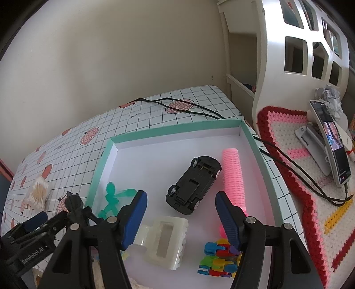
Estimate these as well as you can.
Verify: width of the upside-down black toy car at pixel 193,184 > 7cm? Write 1 for yes and 0 for no. -> 0
Pick the farther one: the teal-rimmed white tray at pixel 178,128 or the upside-down black toy car at pixel 193,184. -> teal-rimmed white tray
